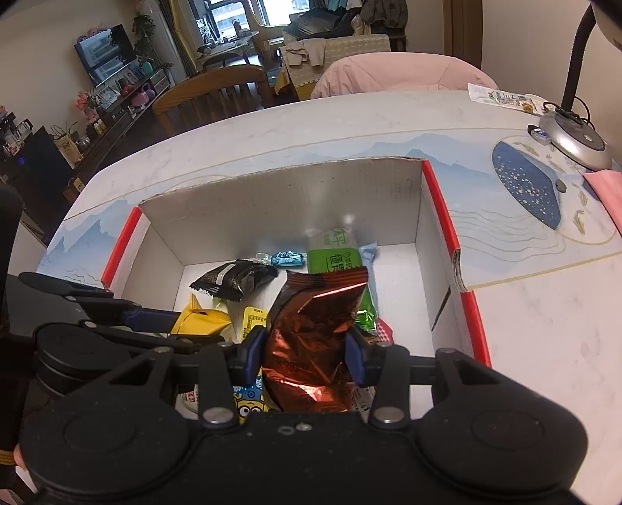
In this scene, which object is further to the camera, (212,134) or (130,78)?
(130,78)

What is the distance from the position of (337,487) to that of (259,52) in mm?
4450

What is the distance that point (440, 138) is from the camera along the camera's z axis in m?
0.391

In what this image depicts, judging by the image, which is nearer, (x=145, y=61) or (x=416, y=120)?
(x=416, y=120)

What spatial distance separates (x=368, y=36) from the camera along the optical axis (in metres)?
1.375

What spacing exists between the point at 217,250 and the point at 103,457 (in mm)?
286

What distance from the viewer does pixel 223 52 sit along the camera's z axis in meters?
2.554

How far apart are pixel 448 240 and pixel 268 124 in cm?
45.8

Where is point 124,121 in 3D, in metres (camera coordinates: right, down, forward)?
(-2.046, -1.618, 2.512)

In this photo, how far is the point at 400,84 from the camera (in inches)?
23.10

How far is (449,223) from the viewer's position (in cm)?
16.8

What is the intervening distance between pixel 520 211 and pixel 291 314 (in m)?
0.330

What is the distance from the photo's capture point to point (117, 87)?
102.82 inches

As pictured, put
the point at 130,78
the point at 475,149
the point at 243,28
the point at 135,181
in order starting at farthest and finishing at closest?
the point at 243,28
the point at 130,78
the point at 135,181
the point at 475,149

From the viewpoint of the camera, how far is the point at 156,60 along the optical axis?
3.134 metres

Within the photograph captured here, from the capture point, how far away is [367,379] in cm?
9.3

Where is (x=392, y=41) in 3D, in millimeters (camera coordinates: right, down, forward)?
(563, -1462, 1415)

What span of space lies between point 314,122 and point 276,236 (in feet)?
0.968

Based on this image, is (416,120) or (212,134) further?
(212,134)

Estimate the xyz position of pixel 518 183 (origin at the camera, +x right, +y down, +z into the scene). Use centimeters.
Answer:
(29.4, -11.3, 31.0)

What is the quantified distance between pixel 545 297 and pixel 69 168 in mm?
2873

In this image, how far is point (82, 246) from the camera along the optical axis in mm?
434

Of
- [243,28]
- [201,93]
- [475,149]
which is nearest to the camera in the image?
[475,149]
